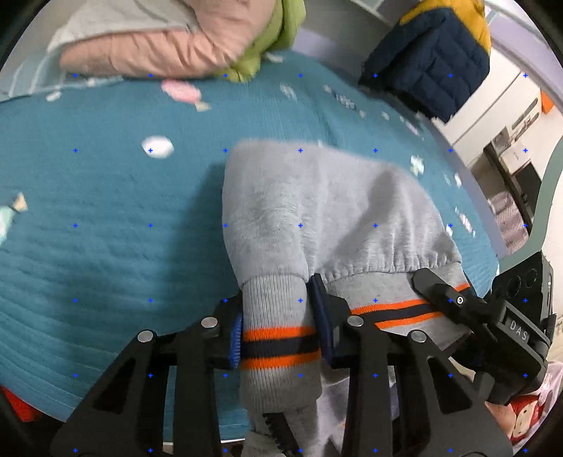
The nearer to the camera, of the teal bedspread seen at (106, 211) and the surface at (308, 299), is the surface at (308, 299).
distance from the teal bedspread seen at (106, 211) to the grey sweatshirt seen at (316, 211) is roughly 9 inches
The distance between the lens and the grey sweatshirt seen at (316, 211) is 6 inches.
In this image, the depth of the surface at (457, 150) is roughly 57 inches.
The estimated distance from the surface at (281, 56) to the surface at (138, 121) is 26 inches.
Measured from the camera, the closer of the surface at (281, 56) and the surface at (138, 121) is the surface at (138, 121).
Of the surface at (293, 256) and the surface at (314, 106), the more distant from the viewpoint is the surface at (314, 106).
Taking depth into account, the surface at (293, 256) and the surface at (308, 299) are 1 inch apart.
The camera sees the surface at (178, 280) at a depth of 7 inches.
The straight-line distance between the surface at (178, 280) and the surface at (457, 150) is 91 inches.
